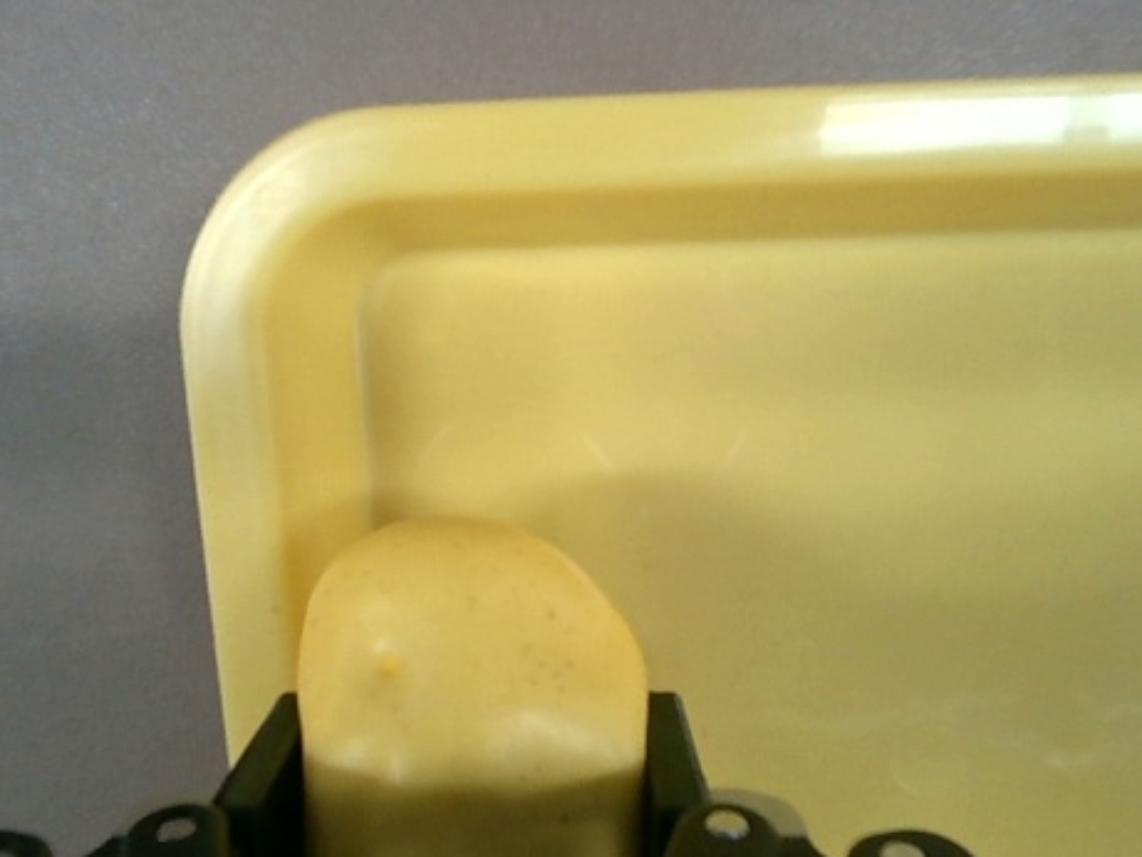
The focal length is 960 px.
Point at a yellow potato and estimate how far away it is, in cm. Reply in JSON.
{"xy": [474, 682], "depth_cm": 13.3}
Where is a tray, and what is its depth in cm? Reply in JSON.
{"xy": [910, 397], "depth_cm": 19.1}
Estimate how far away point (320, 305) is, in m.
0.19
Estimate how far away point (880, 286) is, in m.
0.19
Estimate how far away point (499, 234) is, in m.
0.19
